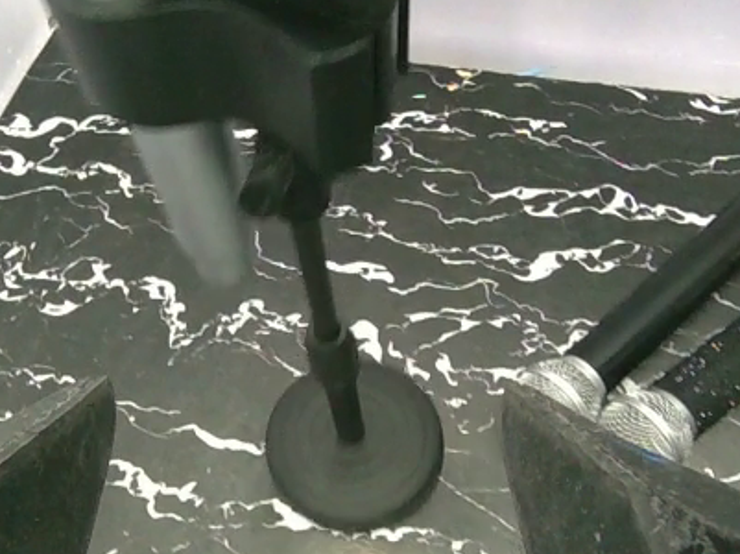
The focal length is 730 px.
If I drew a straight line from the surface at <222, 143> to the surface at <150, 228>, how long would it be, in cm? Digits only.
=> 36.5
Estimate the distance between the camera and the surface at <633, 468>. Use cm. Digits only.
=> 9.8
I'm checking: the surface at <334, 6> further than 7 cm from the camera? True or false?
=> True
